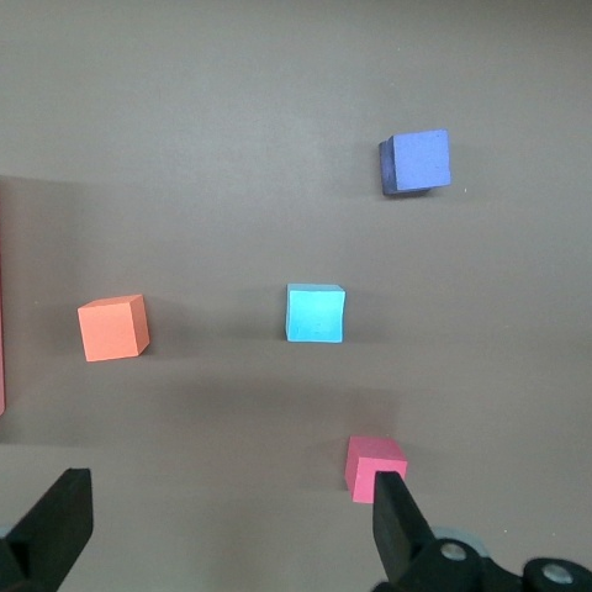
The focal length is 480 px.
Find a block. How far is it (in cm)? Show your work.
Pixel: (115, 329)
Edge pixels: (82, 333), (147, 323)
Span in pixels = sqrt((147 - 82)^2 + (333 - 323)^2) = 66 px
True span: about 7.5 cm
Distance from the camera = focal length * true span / span in pixels = 480 * 7.5 / 66 = 54.5 cm
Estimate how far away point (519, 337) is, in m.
0.601
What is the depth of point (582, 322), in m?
0.599
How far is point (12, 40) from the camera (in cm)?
53.8
